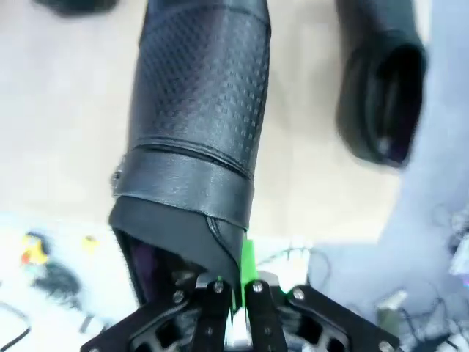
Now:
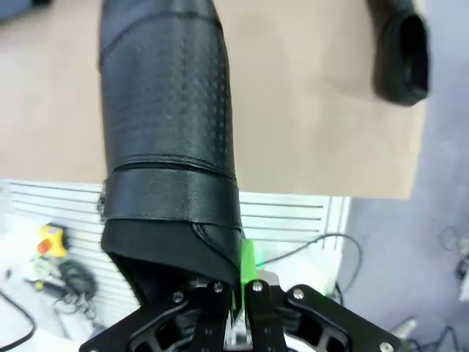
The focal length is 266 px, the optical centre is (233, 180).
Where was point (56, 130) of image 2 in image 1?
[5, 170]
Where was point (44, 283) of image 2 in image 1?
[35, 281]
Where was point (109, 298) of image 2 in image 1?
[91, 296]
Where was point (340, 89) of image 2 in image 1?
[290, 129]
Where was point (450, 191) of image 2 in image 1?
[446, 168]
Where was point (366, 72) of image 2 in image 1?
[327, 105]
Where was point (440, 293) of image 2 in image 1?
[431, 267]
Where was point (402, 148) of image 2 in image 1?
[371, 192]
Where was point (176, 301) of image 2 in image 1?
on the gripper
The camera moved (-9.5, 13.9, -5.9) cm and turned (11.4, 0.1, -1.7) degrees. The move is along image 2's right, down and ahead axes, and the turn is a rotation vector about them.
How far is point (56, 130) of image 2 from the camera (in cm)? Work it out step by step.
In image 1: (5, 170)
Lens distortion: too large to triangulate
Depth by eye ≈ 42.6 cm
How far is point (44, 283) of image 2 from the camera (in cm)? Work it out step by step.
In image 1: (35, 281)
Lens distortion: too large to triangulate
Depth by eye ≈ 73.7 cm
